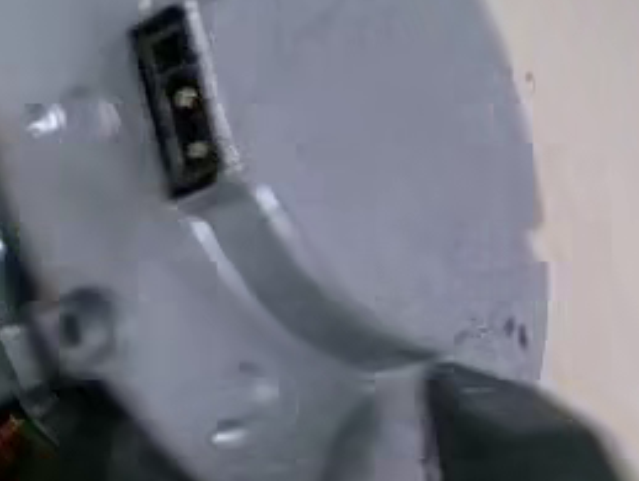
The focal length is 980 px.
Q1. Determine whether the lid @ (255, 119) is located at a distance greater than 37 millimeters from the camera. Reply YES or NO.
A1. YES

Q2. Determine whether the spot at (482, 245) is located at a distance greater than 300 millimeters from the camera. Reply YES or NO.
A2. NO

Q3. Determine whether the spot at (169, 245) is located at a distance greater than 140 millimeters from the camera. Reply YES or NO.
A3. NO

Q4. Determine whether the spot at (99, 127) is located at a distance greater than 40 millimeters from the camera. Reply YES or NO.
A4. YES

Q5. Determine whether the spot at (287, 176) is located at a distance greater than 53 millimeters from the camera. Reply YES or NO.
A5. YES

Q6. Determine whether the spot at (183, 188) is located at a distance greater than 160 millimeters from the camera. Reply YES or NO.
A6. NO

